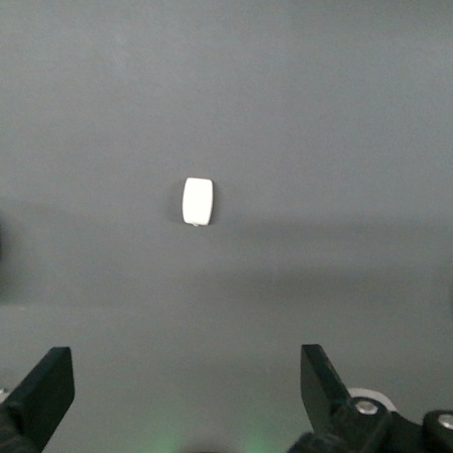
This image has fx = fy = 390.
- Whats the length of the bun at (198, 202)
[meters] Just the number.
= 0.065
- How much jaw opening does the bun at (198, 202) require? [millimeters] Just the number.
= 41
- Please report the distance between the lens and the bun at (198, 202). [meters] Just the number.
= 0.515
